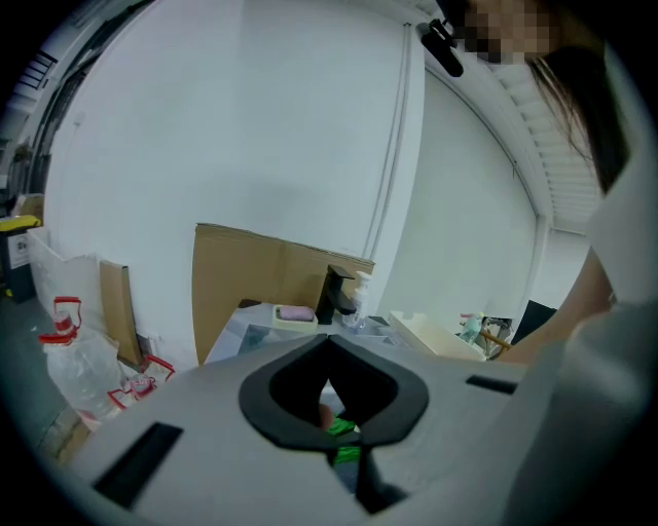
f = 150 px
Prompt: Give me the range from the camera to the spot at x=356, y=287.
Response: 53.6 cm.

Prompt: Report the depth value at the spot at x=342, y=309.
Response: 31.6 cm.

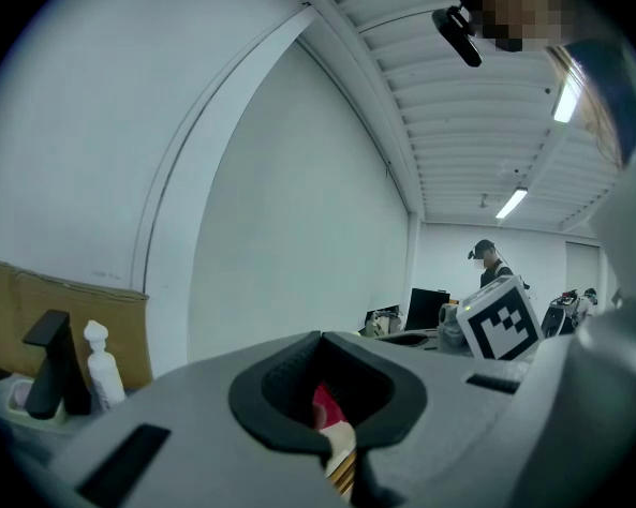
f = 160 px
Prompt: Give me the range from the camera to the spot at x=245, y=301.
Response: 62.9 cm.

Prompt: Report the depth value at the spot at x=298, y=316.
Response: 89.1 cm.

